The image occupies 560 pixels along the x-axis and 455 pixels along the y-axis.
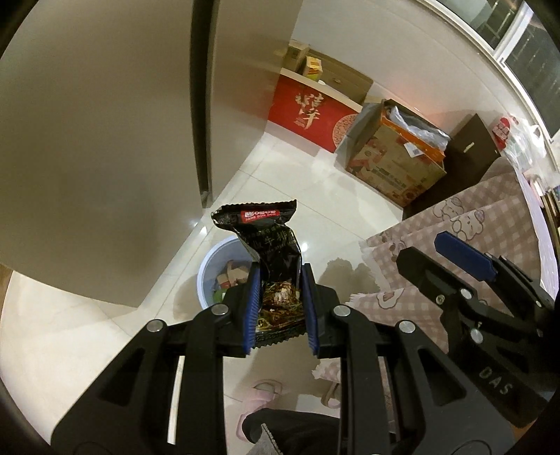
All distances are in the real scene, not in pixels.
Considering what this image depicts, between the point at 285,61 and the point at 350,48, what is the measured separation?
1.099ft

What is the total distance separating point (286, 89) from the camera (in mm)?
869

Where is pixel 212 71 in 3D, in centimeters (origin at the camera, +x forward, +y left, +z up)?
(33.6, 13.3, 28.0)

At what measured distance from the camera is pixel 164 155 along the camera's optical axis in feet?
1.208

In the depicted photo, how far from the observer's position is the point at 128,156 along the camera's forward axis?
0.270 m

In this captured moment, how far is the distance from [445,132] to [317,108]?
2.335ft

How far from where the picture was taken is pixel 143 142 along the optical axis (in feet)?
0.950

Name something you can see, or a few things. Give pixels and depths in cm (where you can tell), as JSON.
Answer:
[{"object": "black crinkly foil snack wrapper", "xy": [271, 259], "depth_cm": 11.8}, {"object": "pink slipper", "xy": [259, 403]}]

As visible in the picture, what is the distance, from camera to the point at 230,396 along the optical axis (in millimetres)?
510

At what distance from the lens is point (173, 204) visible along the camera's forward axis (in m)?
0.507

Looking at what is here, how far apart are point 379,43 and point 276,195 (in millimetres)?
878

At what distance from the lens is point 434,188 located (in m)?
0.872

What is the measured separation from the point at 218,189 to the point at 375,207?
738 millimetres

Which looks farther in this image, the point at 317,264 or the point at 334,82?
the point at 334,82

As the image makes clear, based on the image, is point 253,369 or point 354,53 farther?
point 354,53

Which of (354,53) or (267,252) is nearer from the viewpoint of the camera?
(267,252)

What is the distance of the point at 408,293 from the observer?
271 millimetres

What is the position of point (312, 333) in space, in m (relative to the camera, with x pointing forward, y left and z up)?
(0.071, -0.011, -0.043)
